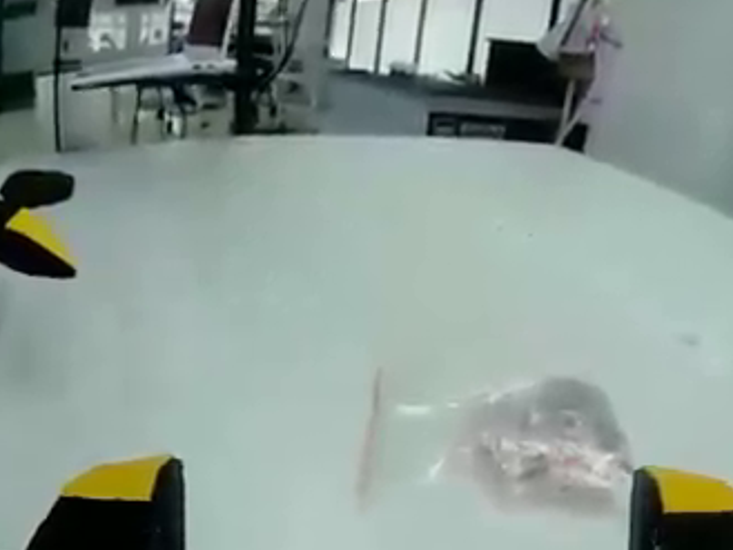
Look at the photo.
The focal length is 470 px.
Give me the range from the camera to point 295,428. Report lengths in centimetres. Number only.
21.5

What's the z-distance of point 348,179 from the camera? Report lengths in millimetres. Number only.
597

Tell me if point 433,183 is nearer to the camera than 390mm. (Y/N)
N

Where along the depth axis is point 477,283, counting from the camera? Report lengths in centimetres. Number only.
36.6

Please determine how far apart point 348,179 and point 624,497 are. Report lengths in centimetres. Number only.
49.8

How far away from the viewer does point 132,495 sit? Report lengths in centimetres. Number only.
8.5

